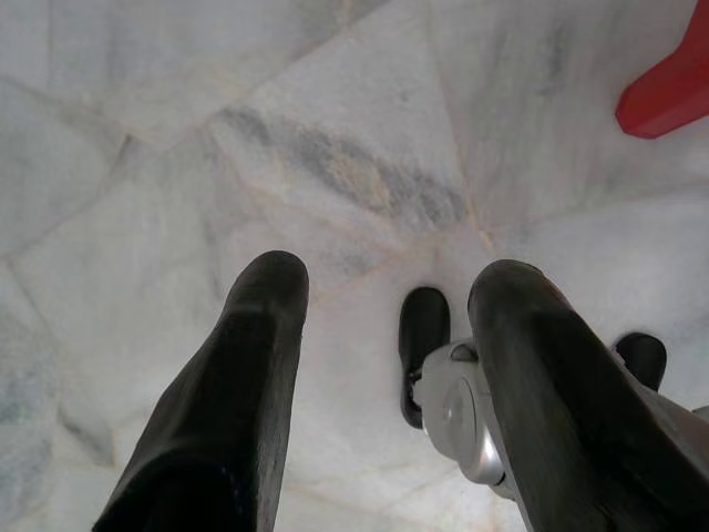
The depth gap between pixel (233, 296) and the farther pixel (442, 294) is 53.8 centimeters.
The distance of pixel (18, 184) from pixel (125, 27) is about 28.6 centimeters.
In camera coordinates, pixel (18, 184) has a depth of 67.8 centimeters.
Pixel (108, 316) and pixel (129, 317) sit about 3.3 centimeters from each other.
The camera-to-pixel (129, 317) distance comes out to 67.0 centimeters.
